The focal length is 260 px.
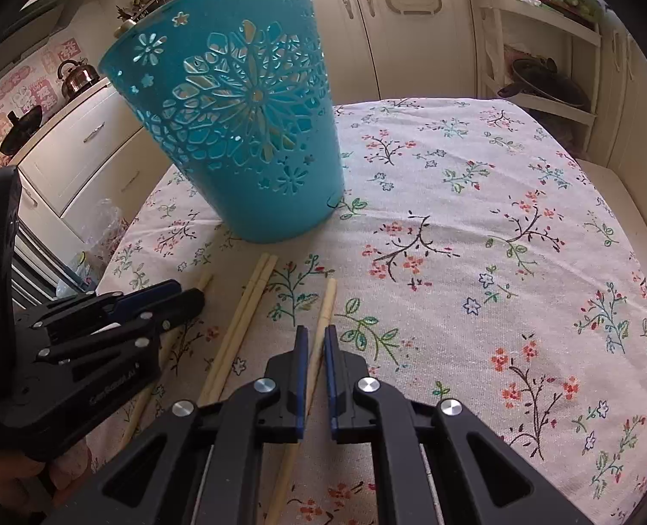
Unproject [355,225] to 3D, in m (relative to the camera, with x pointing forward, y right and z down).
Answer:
(0.169, 0.021, -0.024)

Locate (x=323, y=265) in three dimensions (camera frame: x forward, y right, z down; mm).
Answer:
(157, 0, 2)

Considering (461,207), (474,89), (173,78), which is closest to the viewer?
(173,78)

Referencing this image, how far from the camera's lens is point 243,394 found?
72 millimetres

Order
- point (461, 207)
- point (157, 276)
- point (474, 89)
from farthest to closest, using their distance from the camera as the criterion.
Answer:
point (474, 89) → point (157, 276) → point (461, 207)

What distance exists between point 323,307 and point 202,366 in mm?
80

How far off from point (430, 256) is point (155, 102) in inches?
6.39

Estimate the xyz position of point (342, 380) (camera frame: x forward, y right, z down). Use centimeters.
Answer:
(8.3, 0.7, 4.0)

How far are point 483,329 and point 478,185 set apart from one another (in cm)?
11.1

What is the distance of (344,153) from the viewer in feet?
0.736

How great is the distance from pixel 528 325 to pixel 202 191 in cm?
19.7

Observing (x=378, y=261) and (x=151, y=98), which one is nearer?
(x=151, y=98)

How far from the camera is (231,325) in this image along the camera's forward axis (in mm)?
143

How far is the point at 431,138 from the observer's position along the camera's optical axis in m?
0.212

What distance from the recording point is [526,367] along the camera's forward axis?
0.089 metres

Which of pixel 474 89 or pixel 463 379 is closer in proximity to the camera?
pixel 463 379

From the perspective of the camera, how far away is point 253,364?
0.422 ft

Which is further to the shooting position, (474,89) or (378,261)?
(474,89)

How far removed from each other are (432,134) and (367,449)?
0.822 feet

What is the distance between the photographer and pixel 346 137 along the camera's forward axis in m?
0.242

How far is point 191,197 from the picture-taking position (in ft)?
0.819

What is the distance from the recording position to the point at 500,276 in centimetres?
12.1

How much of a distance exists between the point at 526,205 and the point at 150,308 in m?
0.249
